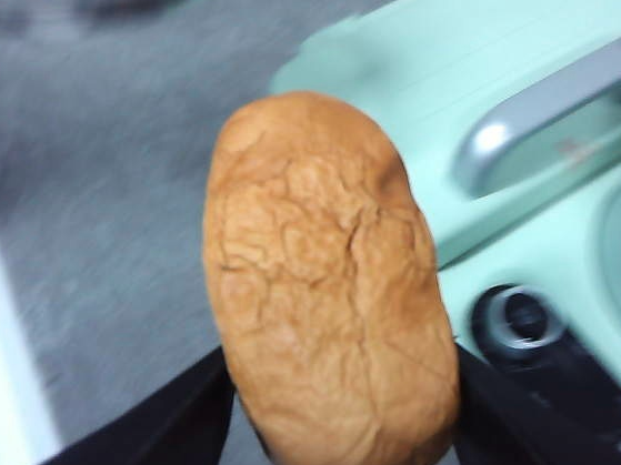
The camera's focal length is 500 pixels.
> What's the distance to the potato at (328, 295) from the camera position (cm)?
9.5 centimetres.
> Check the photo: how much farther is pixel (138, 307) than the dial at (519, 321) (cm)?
11.2 centimetres.
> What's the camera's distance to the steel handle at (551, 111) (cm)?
23.7 centimetres.
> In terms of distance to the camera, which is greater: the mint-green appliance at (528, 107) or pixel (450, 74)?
Pixel (450, 74).
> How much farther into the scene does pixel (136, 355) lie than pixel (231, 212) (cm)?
23.2 centimetres.
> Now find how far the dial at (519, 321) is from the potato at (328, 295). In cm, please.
17.7 centimetres.
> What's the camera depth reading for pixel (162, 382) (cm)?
32.3 centimetres.
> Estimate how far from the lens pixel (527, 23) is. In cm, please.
31.8 centimetres.
